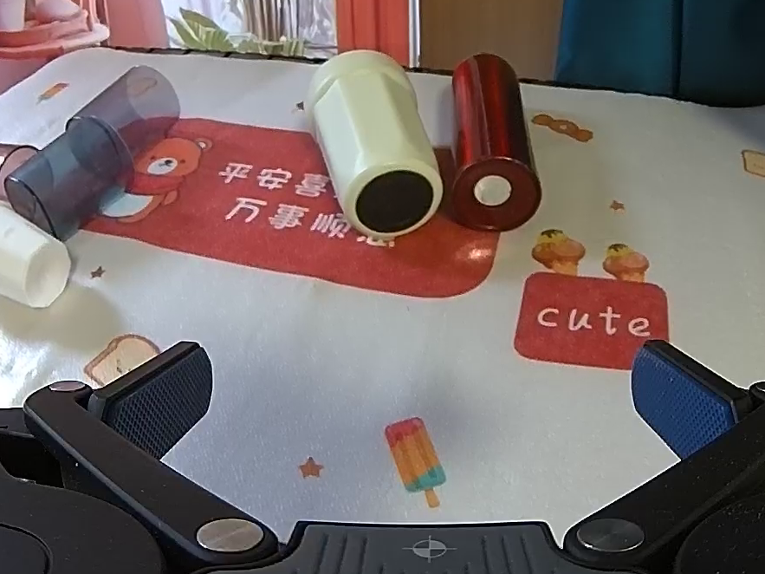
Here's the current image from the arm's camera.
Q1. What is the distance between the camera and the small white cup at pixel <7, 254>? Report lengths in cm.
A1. 35.8 cm

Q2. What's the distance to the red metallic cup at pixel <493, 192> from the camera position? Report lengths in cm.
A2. 44.3 cm

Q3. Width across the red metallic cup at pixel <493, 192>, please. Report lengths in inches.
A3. 2.2 in

